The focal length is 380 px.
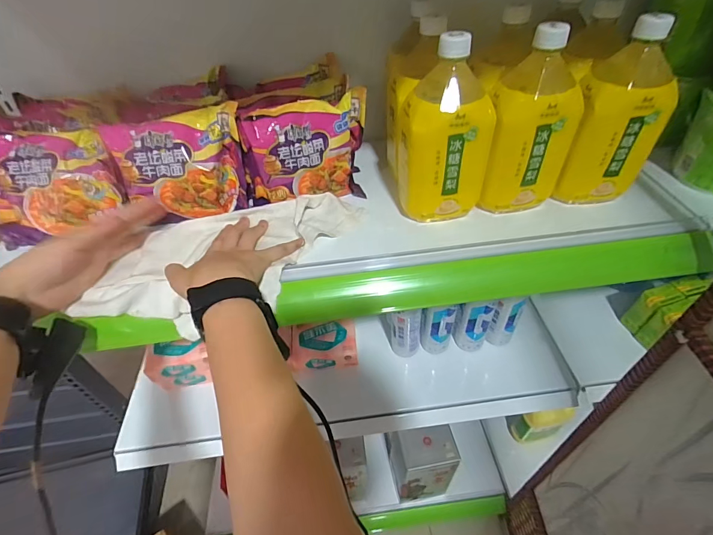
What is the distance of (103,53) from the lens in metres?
0.623

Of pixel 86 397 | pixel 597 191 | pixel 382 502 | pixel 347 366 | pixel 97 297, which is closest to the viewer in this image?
pixel 97 297

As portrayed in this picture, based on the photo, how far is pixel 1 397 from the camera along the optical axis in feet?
0.908

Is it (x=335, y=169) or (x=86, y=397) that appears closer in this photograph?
(x=335, y=169)

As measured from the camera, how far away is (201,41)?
0.688 m

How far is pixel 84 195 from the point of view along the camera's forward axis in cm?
45.7

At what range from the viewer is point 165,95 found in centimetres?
51.4

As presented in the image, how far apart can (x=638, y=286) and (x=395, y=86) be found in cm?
65.6

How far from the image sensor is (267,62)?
2.352 feet

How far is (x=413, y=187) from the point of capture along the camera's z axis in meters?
0.440

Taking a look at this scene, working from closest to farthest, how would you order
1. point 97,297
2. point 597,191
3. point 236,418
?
point 236,418
point 97,297
point 597,191

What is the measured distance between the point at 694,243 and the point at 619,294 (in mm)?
443

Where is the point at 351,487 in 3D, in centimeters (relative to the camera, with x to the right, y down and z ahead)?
(-1.2, 56.7, 96.7)

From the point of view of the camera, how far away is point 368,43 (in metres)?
0.668

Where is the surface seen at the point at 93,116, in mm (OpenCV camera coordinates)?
(-330, -189, 471)

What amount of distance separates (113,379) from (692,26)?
1.549m

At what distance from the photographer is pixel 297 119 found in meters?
0.450

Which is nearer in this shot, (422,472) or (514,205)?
(514,205)

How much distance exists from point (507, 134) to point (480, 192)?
0.265ft

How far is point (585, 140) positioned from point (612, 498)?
0.633 metres

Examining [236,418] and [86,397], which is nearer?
[236,418]

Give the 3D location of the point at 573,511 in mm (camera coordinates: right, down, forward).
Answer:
(454, 511, 787)

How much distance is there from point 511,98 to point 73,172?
50.6 centimetres
